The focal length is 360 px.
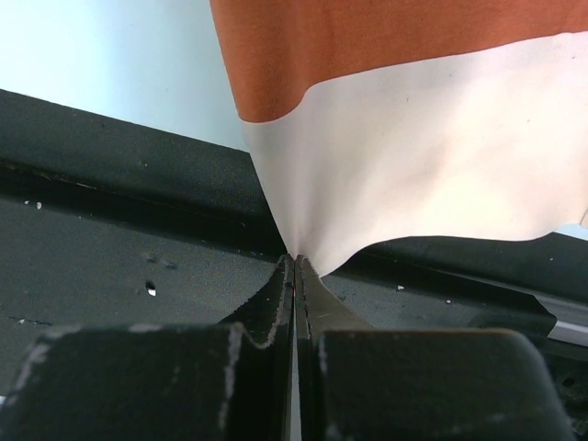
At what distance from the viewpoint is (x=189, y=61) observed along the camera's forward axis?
0.122m

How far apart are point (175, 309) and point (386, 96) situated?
0.128 metres

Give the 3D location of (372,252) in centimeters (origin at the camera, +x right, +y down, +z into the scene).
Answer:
(3.6, 1.7, 16.9)

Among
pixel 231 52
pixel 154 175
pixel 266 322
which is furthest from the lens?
pixel 154 175

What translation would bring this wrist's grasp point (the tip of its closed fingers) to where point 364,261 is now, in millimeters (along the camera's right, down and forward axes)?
(33, 4, 17)

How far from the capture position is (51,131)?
13.8cm

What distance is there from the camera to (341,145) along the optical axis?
0.131 m

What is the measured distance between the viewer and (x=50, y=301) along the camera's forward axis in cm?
16.5

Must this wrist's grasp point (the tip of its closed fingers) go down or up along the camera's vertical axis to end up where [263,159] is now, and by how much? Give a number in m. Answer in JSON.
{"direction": "up", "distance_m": 0.037}

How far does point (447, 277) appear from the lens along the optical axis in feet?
0.561

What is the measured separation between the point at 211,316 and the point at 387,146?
0.355 ft

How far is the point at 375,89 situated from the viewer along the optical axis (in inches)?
4.80

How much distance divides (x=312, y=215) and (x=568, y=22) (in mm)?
102

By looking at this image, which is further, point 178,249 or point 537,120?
point 178,249

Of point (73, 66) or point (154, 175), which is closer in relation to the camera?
point (73, 66)

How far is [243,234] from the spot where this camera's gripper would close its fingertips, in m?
0.025

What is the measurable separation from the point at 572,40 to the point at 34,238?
0.211 m

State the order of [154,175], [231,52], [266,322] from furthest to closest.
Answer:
[154,175] → [231,52] → [266,322]

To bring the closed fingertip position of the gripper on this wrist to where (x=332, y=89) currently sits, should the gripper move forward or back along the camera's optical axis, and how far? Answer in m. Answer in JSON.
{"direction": "back", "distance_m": 0.027}

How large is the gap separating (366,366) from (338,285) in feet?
0.422

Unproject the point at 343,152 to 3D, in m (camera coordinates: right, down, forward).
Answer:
(0.017, -0.024, 0.132)

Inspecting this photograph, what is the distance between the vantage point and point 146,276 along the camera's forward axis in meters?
0.158

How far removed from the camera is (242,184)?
0.150 m

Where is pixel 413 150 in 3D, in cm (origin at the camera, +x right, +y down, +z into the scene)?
(4.3, -2.4, 13.1)

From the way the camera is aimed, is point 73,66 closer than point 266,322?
No

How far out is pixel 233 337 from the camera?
1.40 inches
